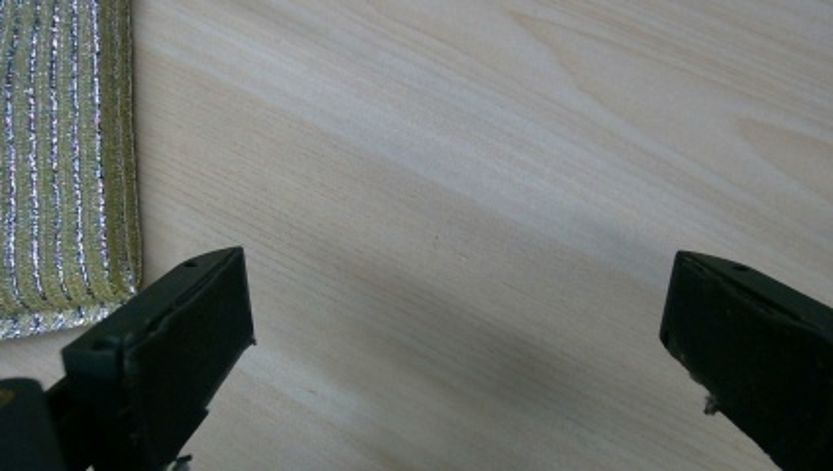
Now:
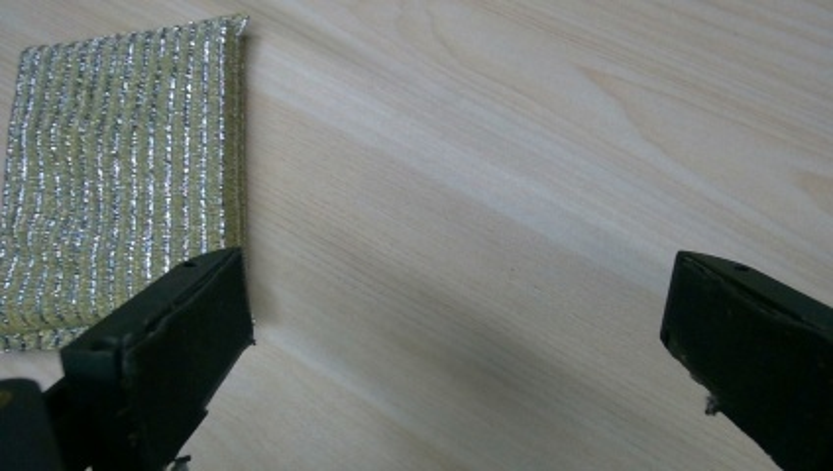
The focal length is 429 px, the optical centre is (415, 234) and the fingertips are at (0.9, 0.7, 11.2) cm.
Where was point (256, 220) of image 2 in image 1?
[150, 196]
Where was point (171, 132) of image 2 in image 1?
[34, 96]
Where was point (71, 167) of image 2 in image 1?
out of view
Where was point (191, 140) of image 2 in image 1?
[59, 105]
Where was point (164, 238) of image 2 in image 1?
[31, 219]
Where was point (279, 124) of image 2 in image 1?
[175, 86]
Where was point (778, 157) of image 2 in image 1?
[719, 104]
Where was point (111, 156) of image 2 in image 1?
out of view
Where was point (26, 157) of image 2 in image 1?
out of view
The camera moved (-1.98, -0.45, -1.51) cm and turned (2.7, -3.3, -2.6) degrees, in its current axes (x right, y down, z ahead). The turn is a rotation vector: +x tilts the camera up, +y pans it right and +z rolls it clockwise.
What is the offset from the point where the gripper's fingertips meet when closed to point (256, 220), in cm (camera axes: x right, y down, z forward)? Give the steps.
Same point in image 1: (150, 196)
Lens distortion: small
With the camera's turn undone = (150, 196) rotated by (-2.7, 3.3, 2.6) degrees = (185, 206)
Shift in x = 185 - 256 = -71 px
Pixels from centre = 185 - 415 = -230 px
Depth = (focal length × move right - pixels from centre × move ahead) / shift = (429 × (-1.98) - (-230) × (-1.51)) / (-71) = (-849.42 - 347.3) / (-71) = -1196.72 / (-71) = 16.9 cm
Right of the camera = (x - centre x) × depth / focal length = (256 - 415) × 16.9 / 429 = -6.3 cm
Down from the camera = (y - centre y) × depth / focal length = (220 - 234) × 16.9 / 429 = -0.6 cm
From the fingertips = (right, down, depth) - fingertips = (-6.3, -0.6, 16.9) - (0.9, 0.7, 11.2) = (-7.2, -1.3, 5.7) cm
If I closed now, would that point be between the fingertips? no
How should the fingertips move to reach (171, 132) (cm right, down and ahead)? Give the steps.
Same point in image 1: (34, 96)
Lens distortion: small
With the camera's turn undone = (34, 96) rotated by (-2.7, 3.3, 2.6) degrees = (87, 108)
Shift in x = 87 - 171 = -84 px
Pixels from centre = 87 - 415 = -328 px
Depth = (focal length × move right - pixels from centre × move ahead) / shift = (429 × (-1.98) - (-328) × (-1.51)) / (-84) = (-849.42 - 495.28) / (-84) = -1344.7 / (-84) = 16.0 cm
Right of the camera = (x - centre x) × depth / focal length = (171 - 415) × 16.0 / 429 = -9.1 cm
Down from the camera = (y - centre y) × depth / focal length = (132 - 234) × 16.0 / 429 = -3.8 cm
From the fingertips = (right, down, depth) - fingertips = (-9.1, -3.8, 16.0) - (0.9, 0.7, 11.2) = (-10.0, -4.5, 4.8) cm
If I closed now, would that point be between the fingertips? no
